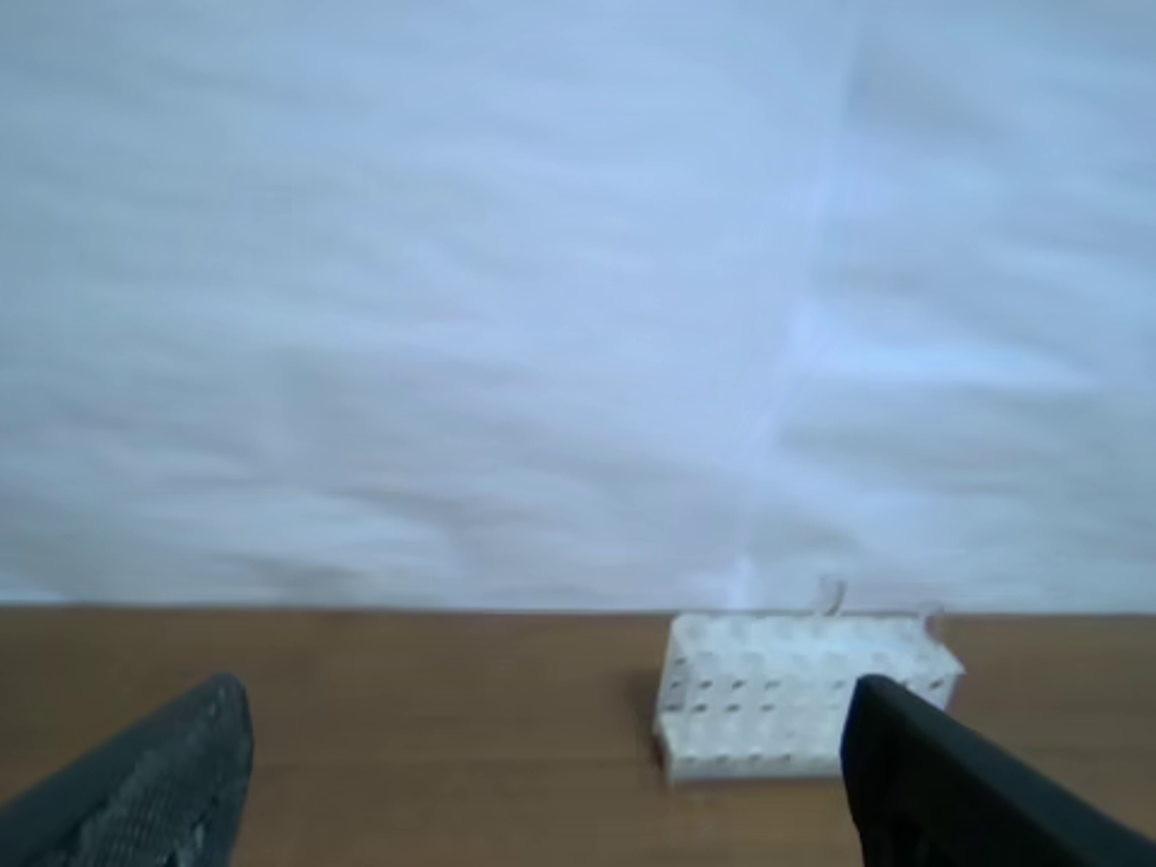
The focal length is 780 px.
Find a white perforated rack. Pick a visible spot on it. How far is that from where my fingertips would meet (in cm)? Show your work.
Where the fingertips would meet: pixel (545, 724), depth ≈ 9.7 cm
White perforated rack: pixel (764, 670), depth ≈ 47.8 cm
Forward = object depth - fingertip depth = 47.8 - 9.7 = 38.1 cm
Right of the fingertips ≈ 13.5 cm
Down from the fingertips ≈ 10.8 cm
Distance = sqrt(forward^2 + right^2 + down^2) = sqrt(38.1^2 + 13.5^2 + 10.8^2) = 41.8 cm
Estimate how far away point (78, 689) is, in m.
0.533
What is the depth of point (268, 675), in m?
0.563
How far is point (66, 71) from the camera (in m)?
0.478
